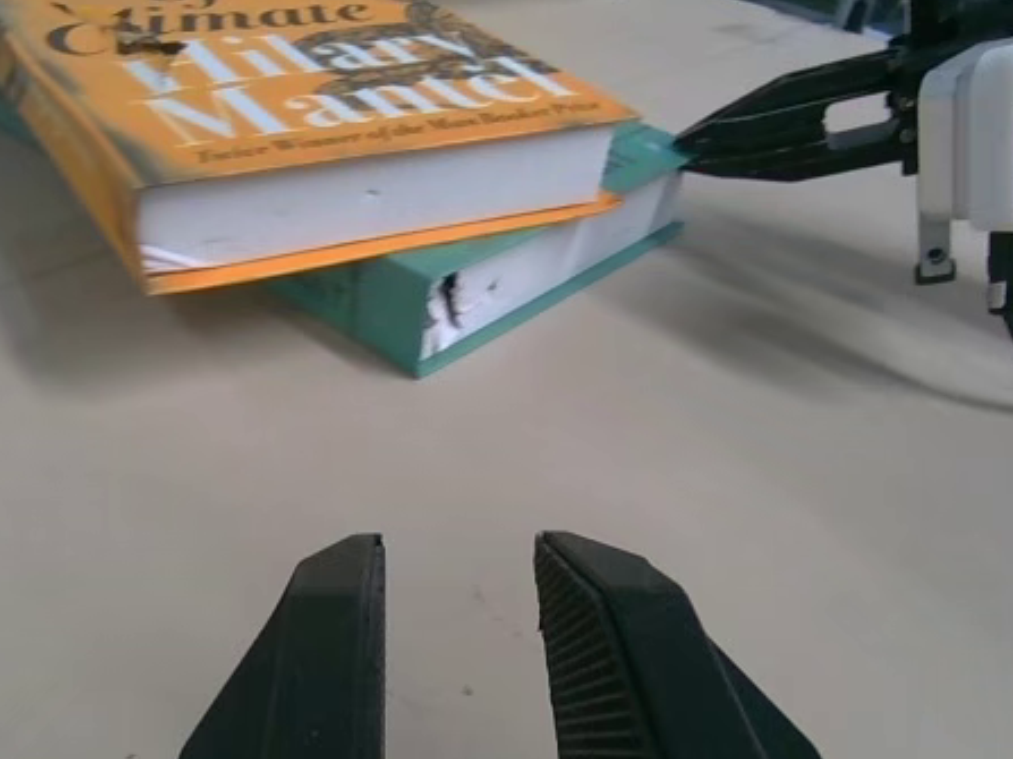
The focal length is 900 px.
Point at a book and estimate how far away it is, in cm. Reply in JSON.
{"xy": [264, 114], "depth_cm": 22.8}
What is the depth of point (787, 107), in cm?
28.9
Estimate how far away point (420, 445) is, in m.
0.23
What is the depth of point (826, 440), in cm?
25.1
